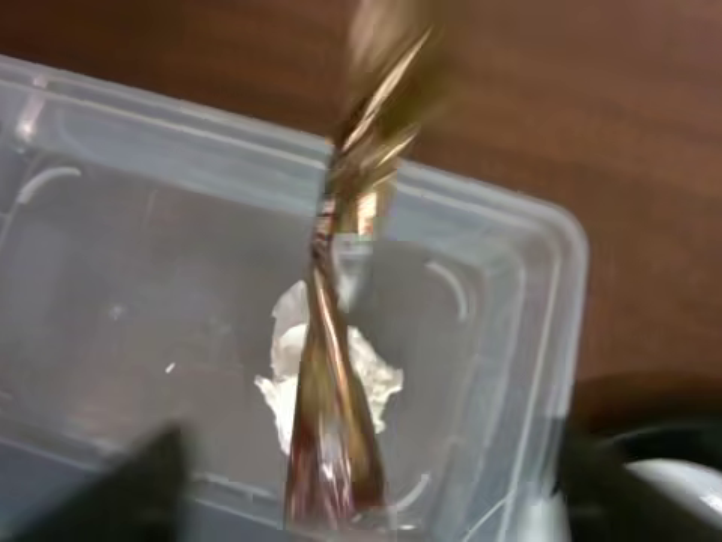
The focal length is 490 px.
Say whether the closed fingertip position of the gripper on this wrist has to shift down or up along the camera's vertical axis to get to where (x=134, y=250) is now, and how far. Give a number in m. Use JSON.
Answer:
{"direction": "up", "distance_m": 0.046}

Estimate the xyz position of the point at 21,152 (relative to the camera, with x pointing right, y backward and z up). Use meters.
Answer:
(-0.202, -0.295, 0.070)

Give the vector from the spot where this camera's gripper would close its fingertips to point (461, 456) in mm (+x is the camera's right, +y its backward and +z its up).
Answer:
(57, -189, -75)

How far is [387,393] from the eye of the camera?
0.279 metres

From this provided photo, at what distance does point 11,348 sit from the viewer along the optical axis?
0.292 metres

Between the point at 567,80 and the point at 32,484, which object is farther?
the point at 567,80

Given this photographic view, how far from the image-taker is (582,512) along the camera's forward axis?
0.275 feet

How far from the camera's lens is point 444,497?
27.7 cm

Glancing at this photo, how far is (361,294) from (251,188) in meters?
0.092

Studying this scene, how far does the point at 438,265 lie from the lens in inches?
11.61

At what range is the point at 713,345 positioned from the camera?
298 millimetres

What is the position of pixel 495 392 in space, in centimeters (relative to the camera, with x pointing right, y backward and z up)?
(8.1, -29.1, -7.3)

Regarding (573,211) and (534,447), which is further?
(573,211)

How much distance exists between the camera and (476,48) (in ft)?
1.047

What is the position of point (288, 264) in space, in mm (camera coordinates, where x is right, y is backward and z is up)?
(-44, -298, 4)

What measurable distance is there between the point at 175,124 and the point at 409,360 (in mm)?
192

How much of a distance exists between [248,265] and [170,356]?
0.070 meters

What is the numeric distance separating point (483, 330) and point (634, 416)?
0.108 metres

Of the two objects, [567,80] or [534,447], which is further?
[567,80]

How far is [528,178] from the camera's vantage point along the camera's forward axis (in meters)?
0.310

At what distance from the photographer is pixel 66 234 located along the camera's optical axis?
0.300 meters

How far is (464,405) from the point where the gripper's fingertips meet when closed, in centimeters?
20.7

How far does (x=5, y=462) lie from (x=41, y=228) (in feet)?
0.454

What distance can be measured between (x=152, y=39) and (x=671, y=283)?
0.369 m

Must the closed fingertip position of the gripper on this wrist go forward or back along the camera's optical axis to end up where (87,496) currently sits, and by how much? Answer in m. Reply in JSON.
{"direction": "back", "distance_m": 0.029}
